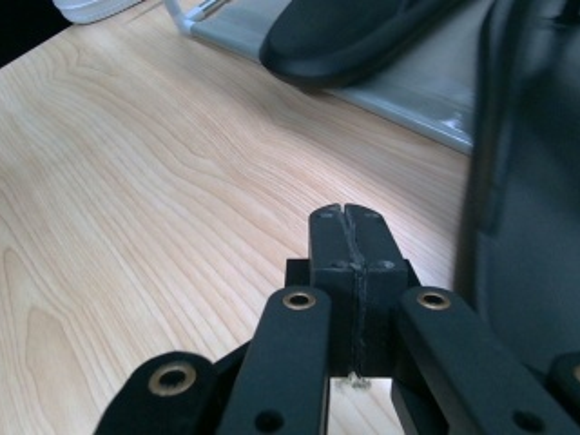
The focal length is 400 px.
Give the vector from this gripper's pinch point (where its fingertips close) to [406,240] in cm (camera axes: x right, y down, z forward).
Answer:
(4.1, 0.4, 7.3)

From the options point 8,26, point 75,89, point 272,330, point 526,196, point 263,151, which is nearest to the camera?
point 272,330

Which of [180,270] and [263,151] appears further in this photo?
[263,151]

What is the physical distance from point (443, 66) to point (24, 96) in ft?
1.19

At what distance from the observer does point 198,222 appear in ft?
0.74

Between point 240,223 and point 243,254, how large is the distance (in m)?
0.02

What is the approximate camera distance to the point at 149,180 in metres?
0.26

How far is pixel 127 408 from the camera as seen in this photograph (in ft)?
0.17

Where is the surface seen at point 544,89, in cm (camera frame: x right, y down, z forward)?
(13.7, -6.9, 20.4)

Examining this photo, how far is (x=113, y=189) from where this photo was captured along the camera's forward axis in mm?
264

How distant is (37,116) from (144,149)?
0.447ft

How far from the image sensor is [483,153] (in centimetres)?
19.2

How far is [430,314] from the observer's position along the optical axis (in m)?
0.07

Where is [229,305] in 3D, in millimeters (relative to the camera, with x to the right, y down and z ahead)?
(-29, 42, 191)

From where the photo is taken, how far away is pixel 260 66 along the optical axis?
299 mm

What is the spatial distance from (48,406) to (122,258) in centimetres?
7.8

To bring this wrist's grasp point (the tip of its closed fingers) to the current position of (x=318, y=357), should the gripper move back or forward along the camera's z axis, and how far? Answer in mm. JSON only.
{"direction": "back", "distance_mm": 55}

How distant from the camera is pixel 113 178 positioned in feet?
0.88

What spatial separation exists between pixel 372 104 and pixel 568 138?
4.08 inches

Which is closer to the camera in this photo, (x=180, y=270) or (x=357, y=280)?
(x=357, y=280)

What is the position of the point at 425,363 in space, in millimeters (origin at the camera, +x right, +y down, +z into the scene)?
(21, 23, 60)

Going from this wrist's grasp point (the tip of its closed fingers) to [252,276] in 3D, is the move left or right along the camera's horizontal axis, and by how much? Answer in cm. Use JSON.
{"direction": "left", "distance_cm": 3.3}

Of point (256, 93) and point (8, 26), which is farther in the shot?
point (8, 26)

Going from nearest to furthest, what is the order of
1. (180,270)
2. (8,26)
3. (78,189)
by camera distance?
(180,270)
(78,189)
(8,26)

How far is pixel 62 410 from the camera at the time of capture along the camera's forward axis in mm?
184

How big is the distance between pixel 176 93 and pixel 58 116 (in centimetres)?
10.8

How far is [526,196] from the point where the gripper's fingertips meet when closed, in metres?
0.11
